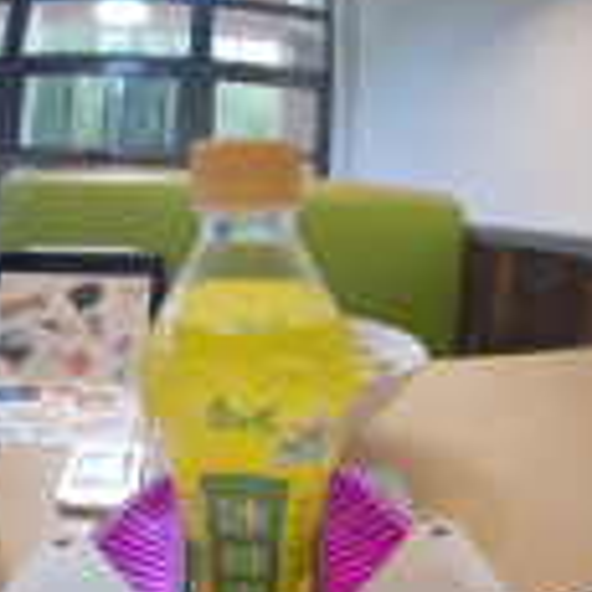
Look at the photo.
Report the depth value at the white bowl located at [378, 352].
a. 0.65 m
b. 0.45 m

b. 0.45 m

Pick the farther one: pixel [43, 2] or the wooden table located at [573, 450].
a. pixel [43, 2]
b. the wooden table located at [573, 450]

a. pixel [43, 2]

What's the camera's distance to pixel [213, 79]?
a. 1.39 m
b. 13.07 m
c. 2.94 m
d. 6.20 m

c. 2.94 m

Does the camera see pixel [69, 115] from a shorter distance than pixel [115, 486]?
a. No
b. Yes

a. No

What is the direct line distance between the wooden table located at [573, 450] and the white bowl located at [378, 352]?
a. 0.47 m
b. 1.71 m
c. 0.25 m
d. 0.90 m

c. 0.25 m

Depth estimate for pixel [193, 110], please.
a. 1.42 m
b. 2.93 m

b. 2.93 m

